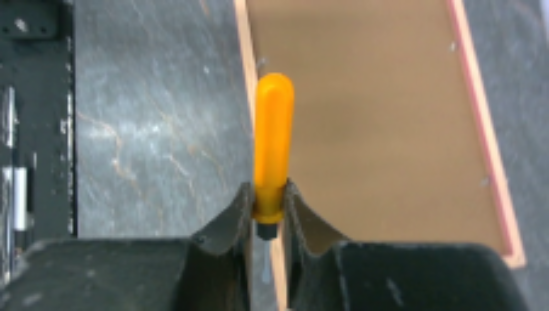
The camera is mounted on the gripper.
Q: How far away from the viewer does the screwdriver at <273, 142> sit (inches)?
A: 4.7
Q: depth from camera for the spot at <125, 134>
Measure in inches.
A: 13.5
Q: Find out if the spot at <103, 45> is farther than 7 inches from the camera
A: Yes.
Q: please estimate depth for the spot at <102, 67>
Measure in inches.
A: 13.8
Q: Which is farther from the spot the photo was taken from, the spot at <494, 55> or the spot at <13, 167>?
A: spot at <494, 55>
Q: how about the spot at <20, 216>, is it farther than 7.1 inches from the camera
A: Yes.
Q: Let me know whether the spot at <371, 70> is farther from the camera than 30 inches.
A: No.
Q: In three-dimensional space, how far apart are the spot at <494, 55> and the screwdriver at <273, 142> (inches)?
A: 19.1
